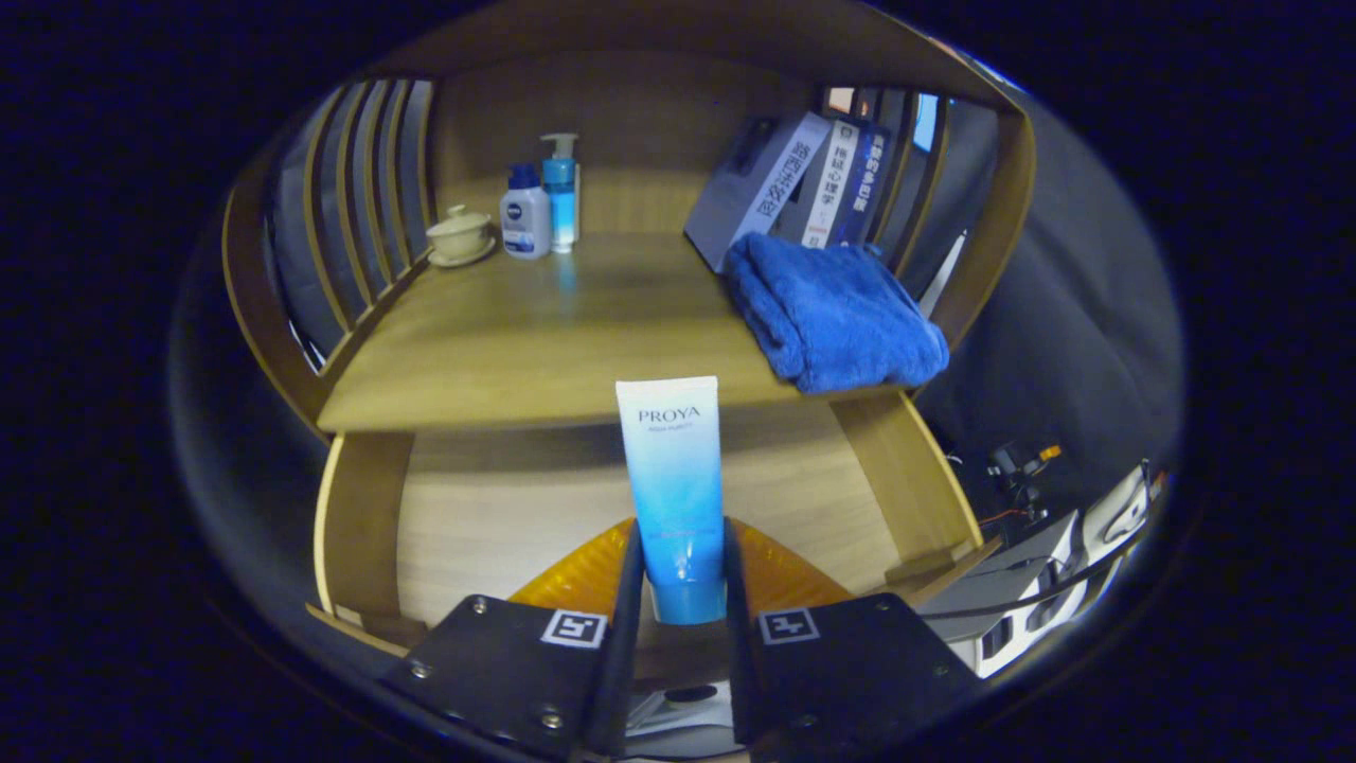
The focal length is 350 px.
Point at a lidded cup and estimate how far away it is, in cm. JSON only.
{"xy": [460, 233], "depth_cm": 28.7}
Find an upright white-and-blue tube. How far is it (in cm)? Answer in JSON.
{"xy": [672, 482], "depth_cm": 11.7}
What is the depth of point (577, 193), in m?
0.336
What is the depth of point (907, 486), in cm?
27.5
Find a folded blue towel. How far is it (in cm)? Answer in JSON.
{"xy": [832, 313], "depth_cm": 22.4}
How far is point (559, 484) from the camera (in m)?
0.291
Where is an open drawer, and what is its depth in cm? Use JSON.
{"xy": [497, 510], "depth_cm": 26.2}
